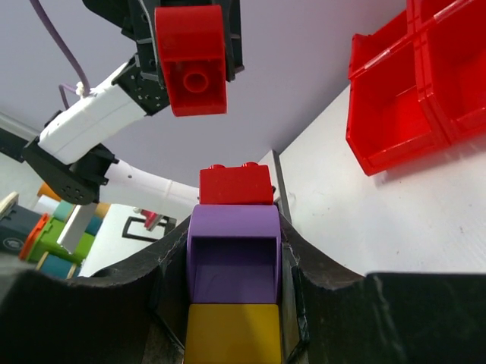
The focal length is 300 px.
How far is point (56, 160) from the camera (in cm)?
43.2
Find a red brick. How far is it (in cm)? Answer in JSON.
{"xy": [191, 61], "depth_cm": 15.2}
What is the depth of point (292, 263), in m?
0.084
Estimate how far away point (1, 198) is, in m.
2.398
